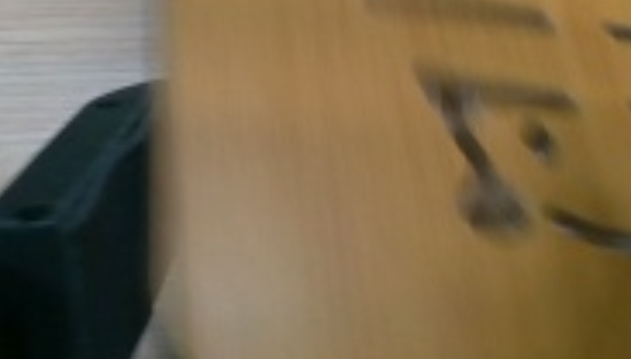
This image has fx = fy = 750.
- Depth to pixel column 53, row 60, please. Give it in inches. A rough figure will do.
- That's 6 in.
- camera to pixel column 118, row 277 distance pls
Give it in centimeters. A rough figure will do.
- The depth is 8 cm.
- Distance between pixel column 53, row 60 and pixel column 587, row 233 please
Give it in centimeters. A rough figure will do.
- About 11 cm.
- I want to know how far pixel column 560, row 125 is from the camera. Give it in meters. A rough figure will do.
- 0.12 m.
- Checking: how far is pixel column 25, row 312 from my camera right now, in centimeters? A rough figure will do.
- 7 cm.
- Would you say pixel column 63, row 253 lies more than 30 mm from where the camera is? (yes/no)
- Yes.
